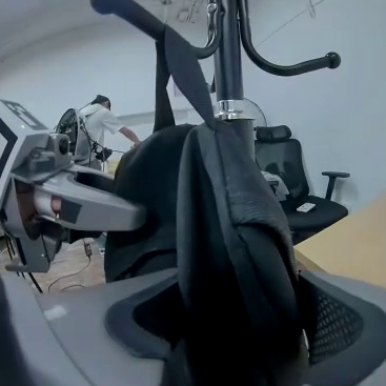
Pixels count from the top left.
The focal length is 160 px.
distance the surface at (338, 233) and the surface at (321, 204) Answer: The estimated distance from the surface at (321, 204) to the surface at (338, 233) is 84.6 cm.
distance the surface at (288, 182) and the surface at (313, 109) Answer: The estimated distance from the surface at (313, 109) to the surface at (288, 182) is 64.8 cm.
distance the surface at (372, 229) and the surface at (291, 118) Answer: The estimated distance from the surface at (291, 118) to the surface at (372, 229) is 136.2 cm.
how about the surface at (313, 109), is it farther than 40 cm from the camera Answer: Yes.
Need to know if the surface at (338, 233) is further from the camera than the surface at (291, 118). Answer: No.
Please tell me the depth of the surface at (372, 229) as seen from the camera. Answer: Seen from the camera, the surface at (372, 229) lies at a depth of 19.5 cm.
Find the distance between the surface at (288, 182) and the camera. Answer: Measured from the camera, the surface at (288, 182) is 112.3 cm away.
